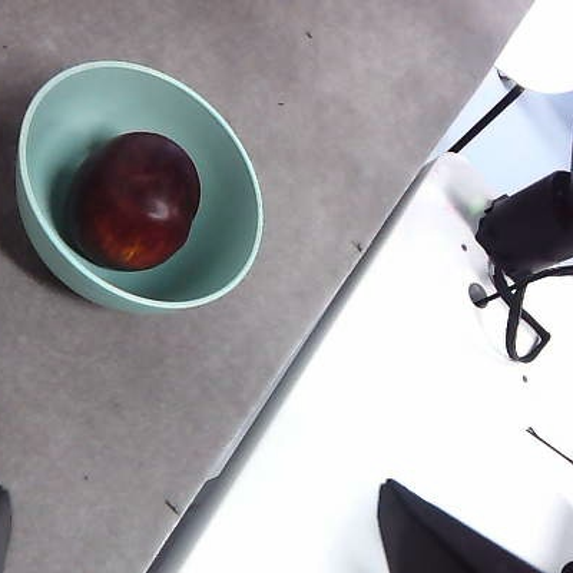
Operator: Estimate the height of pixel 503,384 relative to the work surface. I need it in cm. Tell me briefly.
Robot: Its height is 0.0 cm.
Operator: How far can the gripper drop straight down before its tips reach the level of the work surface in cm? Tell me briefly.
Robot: I'd estimate 17.8 cm.
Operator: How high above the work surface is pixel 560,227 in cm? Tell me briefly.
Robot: It's 6.6 cm up.
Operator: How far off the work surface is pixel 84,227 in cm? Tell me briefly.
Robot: Its height is 2.5 cm.
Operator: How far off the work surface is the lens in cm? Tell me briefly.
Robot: It's 28.9 cm up.
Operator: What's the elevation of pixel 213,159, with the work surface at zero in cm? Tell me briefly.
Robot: Its height is 3.8 cm.
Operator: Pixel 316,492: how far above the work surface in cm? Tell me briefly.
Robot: Its height is 0.0 cm.
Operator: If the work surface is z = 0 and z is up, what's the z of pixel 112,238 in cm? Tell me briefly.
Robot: It's 3.5 cm up.
